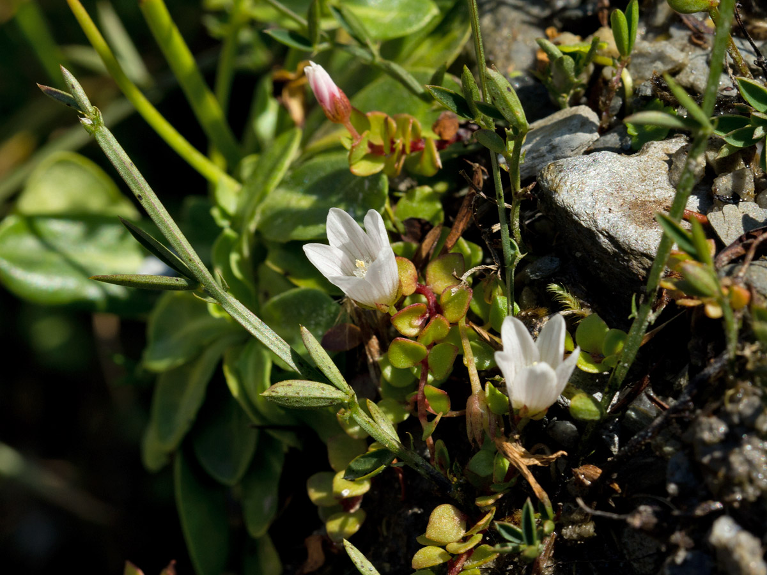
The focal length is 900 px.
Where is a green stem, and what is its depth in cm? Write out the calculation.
Location: (179, 236)
Opposite edges: (62, 68), (310, 379)
Apparent span = √((310 - 62)² + (379 - 68)²) = 398 px
True span ≈ 4.4 cm
Distance = focal length · true span / apparent span = 900 · 4.4 / 398 = 9.9 cm
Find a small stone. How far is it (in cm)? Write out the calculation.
Location: (611, 209)
Opposite edges: (582, 268), (649, 142)
Apparent span = √((649 - 582)² + (268 - 142)²) = 143 px
True span ≈ 1.8 cm
Distance = focal length · true span / apparent span = 900 · 1.8 / 143 = 11.3 cm
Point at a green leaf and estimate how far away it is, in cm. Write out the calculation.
Location: (318, 198)
Opposite edges: (257, 222), (383, 175)
Apparent span = √((383 - 257)² + (222 - 175)²) = 134 px
True span ≈ 2.0 cm
Distance = focal length · true span / apparent span = 900 · 2.0 / 134 = 13.4 cm
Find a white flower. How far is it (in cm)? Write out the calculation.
Location: (534, 364)
Opposite edges: (521, 322), (536, 414)
Apparent span = √((536 - 521)² + (414 - 322)²) = 93 px
True span ≈ 1.0 cm
Distance = focal length · true span / apparent span = 900 · 1.0 / 93 = 9.7 cm
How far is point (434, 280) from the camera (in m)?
0.12
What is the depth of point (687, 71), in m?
0.12
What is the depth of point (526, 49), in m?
0.14
